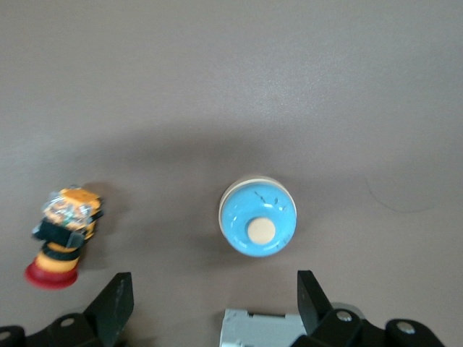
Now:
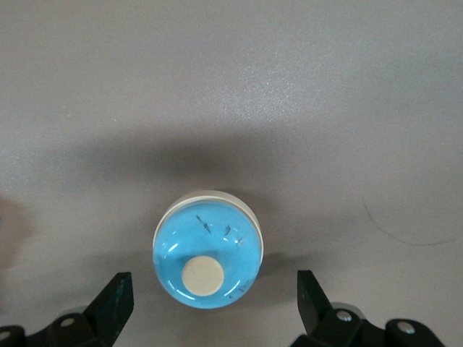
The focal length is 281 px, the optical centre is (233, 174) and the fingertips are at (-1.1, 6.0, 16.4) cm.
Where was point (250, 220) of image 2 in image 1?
[287, 194]
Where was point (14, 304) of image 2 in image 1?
[116, 259]
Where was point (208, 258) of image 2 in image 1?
[265, 218]
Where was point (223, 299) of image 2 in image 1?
[274, 247]
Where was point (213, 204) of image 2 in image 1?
[263, 184]
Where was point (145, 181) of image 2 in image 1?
[211, 169]
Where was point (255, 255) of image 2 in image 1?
[293, 218]
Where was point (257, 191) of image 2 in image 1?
[289, 173]
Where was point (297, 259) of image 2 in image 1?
[318, 223]
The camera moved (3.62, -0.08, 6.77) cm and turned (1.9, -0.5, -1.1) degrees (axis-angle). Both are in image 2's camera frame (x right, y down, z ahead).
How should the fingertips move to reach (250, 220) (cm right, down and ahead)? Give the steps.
In image 1: (287, 194)
Lens distortion: small
Without the rotation = (287, 194) rotated by (-1.9, 0.5, 1.1) degrees = (289, 204)
Parallax in x = 289 - 250 = 39 px
Pixels from centre = 289 - 233 = 56 px
Depth = (focal length · move right - pixels from centre · move ahead) / parallax = (281 · 3.62 - 56 · 6.77) / 39 = (1017.22 - 379.12) / 39 = 638.1 / 39 = 16.4 cm
Right of the camera = (x - centre x) · depth / focal length = (250 - 233) · 16.4 / 281 = 1.0 cm
Down from the camera = (y - centre y) · depth / focal length = (220 - 174) · 16.4 / 281 = 2.7 cm
Offset = (right, down, depth) - fingertips = (1.0, 2.7, 16.4) - (-1.1, 6.0, 16.4) = (2.1, -3.3, 0.0) cm
Between the fingers? no
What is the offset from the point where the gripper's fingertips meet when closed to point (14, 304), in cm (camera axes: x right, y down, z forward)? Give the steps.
In image 1: (116, 259)
Lens distortion: small
Without the rotation = (116, 259) rotated by (-1.9, 0.5, 1.1) degrees = (116, 267)
Parallax in x = 116 - 14 = 102 px
Pixels from centre = 116 - 233 = -117 px
Depth = (focal length · move right - pixels from centre · move ahead) / parallax = (281 · 3.62 - (-117) · 6.77) / 102 = (1017.22 - (-792.09)) / 102 = 1809.31 / 102 = 17.7 cm
Right of the camera ≈ -13.9 cm
Down from the camera ≈ 8.3 cm
Offset = (right, down, depth) - fingertips = (-13.9, 8.3, 17.7) - (-1.1, 6.0, 16.4) = (-12.8, 2.3, 1.3) cm
Between the fingers? no
